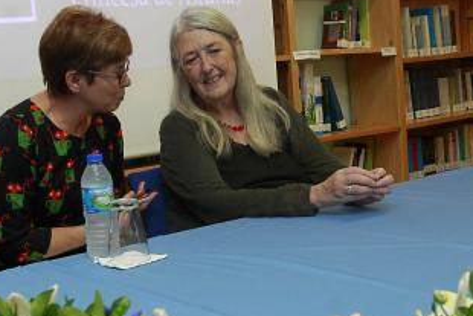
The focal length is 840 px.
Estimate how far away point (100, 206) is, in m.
1.688
